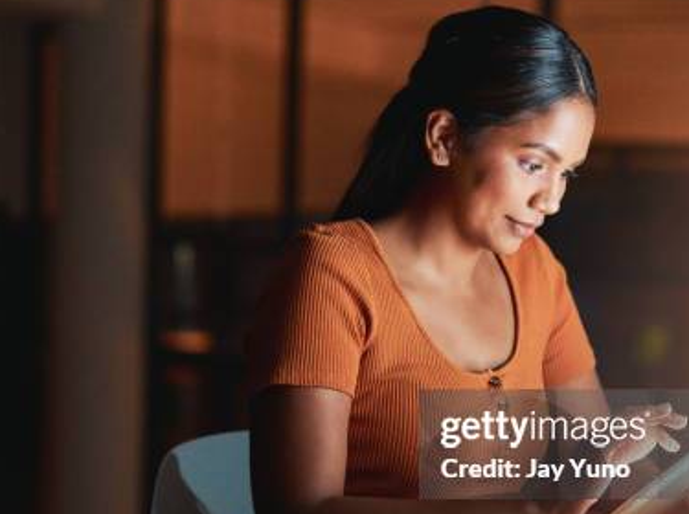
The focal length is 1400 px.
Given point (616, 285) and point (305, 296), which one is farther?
point (616, 285)

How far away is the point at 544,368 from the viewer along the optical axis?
7.22 feet

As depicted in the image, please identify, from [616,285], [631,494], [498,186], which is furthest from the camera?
[616,285]

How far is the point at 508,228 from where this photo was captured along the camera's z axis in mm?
1979

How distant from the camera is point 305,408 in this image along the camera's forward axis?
176 centimetres

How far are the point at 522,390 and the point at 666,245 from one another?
9.59ft

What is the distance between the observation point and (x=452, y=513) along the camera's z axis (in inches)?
65.6

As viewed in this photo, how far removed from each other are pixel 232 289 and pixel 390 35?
1.16 metres

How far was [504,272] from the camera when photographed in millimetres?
2134

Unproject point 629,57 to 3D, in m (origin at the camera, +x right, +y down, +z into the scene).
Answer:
(0.97, -0.68, 4.81)

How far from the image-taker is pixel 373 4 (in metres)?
5.21

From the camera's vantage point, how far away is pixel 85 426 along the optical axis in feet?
18.1

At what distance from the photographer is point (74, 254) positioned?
5515mm

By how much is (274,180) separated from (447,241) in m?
3.46

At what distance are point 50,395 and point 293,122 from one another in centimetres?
148

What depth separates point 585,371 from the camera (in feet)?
7.28

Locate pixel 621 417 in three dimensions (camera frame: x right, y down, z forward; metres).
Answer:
(0.40, 0.23, 2.01)

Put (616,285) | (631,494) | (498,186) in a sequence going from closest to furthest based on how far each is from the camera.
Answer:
(631,494) → (498,186) → (616,285)

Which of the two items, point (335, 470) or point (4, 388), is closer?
point (335, 470)

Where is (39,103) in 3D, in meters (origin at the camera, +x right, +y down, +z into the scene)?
(-1.24, -0.62, 5.72)

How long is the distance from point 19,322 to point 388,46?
1887 millimetres

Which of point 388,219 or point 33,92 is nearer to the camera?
point 388,219

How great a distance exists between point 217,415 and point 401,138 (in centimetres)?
356
